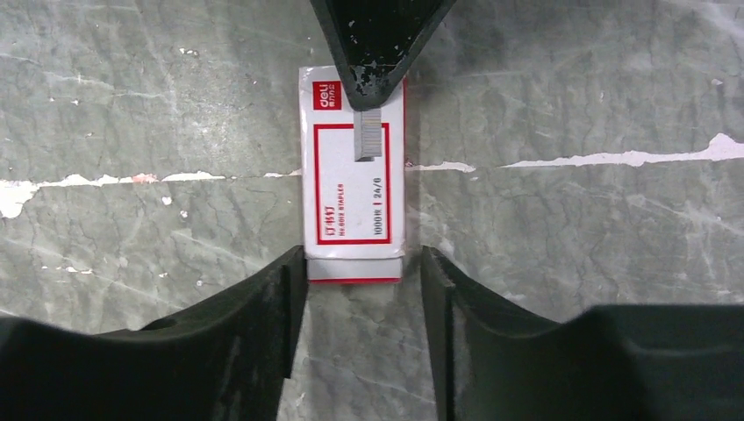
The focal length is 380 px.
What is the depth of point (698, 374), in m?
0.031
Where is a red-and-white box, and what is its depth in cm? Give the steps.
Position in the image: (352, 190)
Edge pixels: (351, 109), (352, 282)
Size in the image = √((352 − 351)² + (282 − 109)²) = 173 px
Real size ≈ 6.4 cm
Depth = focal length × real size ÷ size in the image = 380 × 6.4 ÷ 173 = 14.1 cm
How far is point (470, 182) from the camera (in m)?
0.151
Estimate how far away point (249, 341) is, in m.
0.080
